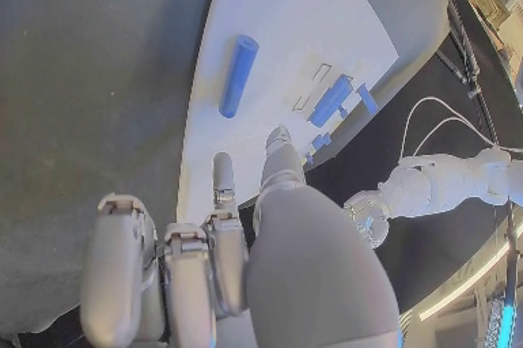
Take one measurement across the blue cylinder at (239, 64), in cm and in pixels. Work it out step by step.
Real size: about 4.9 cm
Edge pixels: (223, 114), (249, 37)
Size in the image = sqrt((249 - 223)^2 + (114 - 37)^2) = 81 px
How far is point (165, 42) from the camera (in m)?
0.07
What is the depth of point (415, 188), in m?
0.31
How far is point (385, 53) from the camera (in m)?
0.22
